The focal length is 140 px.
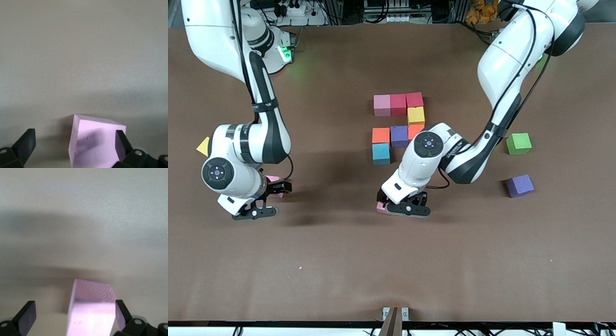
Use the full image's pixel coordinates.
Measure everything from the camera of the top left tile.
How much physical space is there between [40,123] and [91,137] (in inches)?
3.55

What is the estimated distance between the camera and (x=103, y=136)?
16.8cm

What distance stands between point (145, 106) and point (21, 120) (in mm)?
215

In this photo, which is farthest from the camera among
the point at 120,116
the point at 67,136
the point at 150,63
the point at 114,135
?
the point at 150,63

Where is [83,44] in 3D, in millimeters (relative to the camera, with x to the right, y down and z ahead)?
(-1, -70, 237)

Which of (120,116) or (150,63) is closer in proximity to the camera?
(120,116)

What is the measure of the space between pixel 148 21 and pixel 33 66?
0.768 feet

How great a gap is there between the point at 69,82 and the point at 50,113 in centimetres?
5.9

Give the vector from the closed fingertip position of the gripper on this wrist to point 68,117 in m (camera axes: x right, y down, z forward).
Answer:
(-0.015, -0.009, 0.057)

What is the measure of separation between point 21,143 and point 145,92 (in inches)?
8.57

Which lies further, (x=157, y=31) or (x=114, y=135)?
(x=157, y=31)

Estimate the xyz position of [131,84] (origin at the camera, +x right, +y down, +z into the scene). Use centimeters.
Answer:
(8.6, 0.2, 24.7)

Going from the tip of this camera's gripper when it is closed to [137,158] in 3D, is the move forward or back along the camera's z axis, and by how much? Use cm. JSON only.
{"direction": "back", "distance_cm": 6.6}

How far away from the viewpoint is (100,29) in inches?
9.70

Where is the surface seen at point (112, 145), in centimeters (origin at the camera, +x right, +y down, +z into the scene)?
(3.6, 7.8, 16.9)

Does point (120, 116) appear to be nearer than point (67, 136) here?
No

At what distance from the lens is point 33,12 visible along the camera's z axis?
227 millimetres

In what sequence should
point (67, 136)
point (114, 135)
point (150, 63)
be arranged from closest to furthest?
1. point (114, 135)
2. point (67, 136)
3. point (150, 63)

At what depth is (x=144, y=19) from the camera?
0.873 feet

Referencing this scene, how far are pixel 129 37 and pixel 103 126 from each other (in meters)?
0.177

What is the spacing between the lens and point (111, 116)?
234 mm

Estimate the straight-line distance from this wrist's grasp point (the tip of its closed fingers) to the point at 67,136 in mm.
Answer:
60

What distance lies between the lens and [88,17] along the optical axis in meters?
0.244

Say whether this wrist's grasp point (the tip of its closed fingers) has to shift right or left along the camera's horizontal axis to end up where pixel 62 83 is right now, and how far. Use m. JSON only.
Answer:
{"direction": "left", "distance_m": 0.026}

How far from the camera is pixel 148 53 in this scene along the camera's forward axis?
26.0 cm

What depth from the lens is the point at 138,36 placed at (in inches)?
10.23

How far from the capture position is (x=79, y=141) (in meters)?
0.162
